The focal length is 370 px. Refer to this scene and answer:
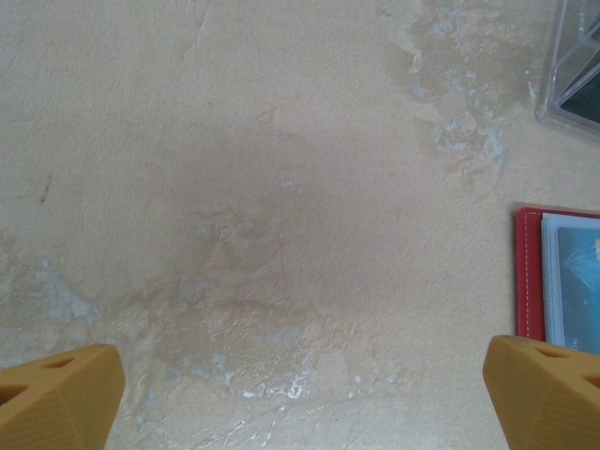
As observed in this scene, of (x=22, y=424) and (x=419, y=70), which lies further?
(x=419, y=70)

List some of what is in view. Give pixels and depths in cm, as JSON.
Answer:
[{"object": "holder", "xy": [530, 272], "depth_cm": 18.4}]

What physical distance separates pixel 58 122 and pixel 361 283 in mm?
162

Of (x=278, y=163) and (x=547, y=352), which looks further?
(x=278, y=163)

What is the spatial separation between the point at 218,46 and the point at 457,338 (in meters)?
0.190

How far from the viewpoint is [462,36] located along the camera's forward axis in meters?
0.207

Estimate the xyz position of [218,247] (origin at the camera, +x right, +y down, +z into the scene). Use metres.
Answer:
(-0.036, 0.012, 0.171)

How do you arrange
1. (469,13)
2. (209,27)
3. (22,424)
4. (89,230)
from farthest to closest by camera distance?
1. (469,13)
2. (209,27)
3. (89,230)
4. (22,424)

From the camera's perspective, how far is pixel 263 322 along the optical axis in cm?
16.9

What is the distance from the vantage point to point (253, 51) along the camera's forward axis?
0.188m

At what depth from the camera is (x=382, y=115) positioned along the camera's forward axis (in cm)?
19.2

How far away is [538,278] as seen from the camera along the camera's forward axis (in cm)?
18.4

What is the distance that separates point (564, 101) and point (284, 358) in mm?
199

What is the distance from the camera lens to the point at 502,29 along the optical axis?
0.693 ft

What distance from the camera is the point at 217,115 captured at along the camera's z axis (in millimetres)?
180

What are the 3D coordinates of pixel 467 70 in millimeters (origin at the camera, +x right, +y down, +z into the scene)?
(96, -85, 204)

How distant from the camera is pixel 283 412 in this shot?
164 mm

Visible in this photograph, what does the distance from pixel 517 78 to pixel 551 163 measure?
53mm
